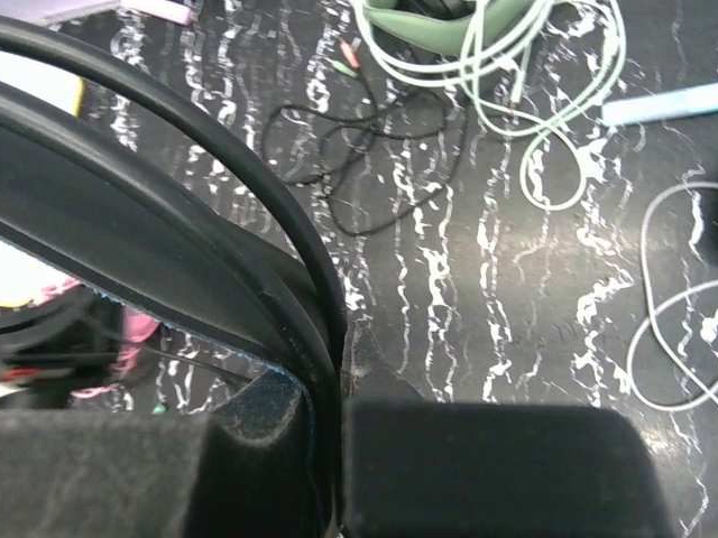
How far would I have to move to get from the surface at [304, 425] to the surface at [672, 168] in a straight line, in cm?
Somewhere around 51.4cm.
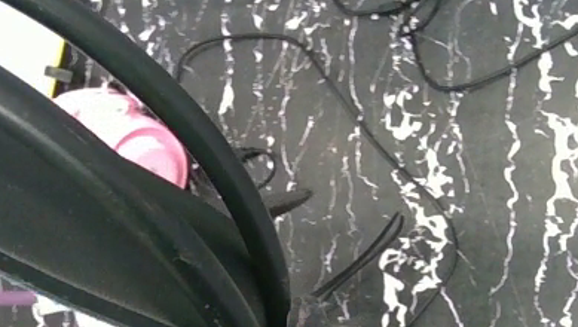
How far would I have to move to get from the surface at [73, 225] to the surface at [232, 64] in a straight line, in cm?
Somewhere around 56.9cm.
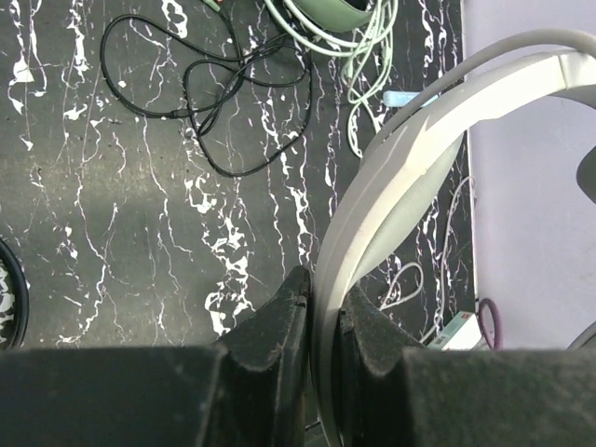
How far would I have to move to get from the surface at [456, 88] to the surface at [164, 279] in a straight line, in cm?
Somewhere around 40.0cm.
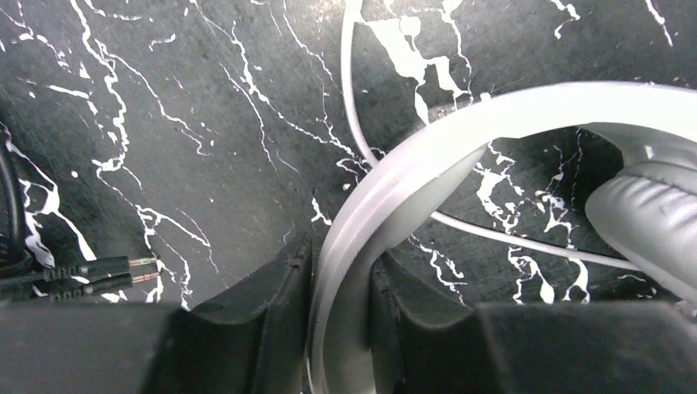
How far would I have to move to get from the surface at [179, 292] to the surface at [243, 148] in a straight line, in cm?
Somewhere around 9.7cm.
